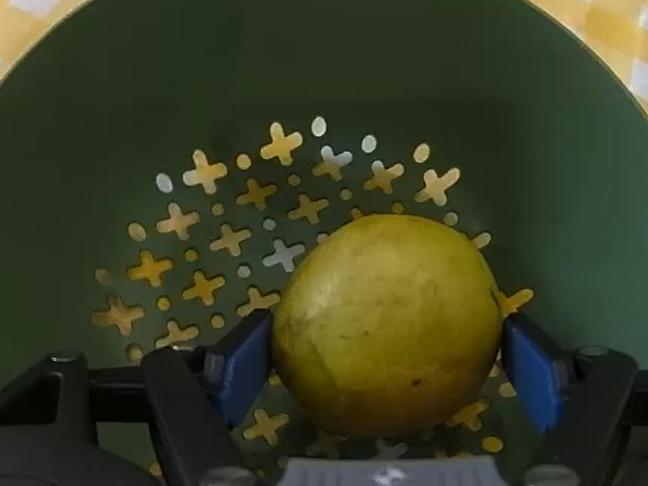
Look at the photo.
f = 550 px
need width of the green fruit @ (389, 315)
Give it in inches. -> About 2.2 inches
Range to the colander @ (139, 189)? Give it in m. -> About 0.177 metres
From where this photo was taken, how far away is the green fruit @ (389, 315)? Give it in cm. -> About 11.7 centimetres
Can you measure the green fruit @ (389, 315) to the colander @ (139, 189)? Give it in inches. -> About 4.3 inches
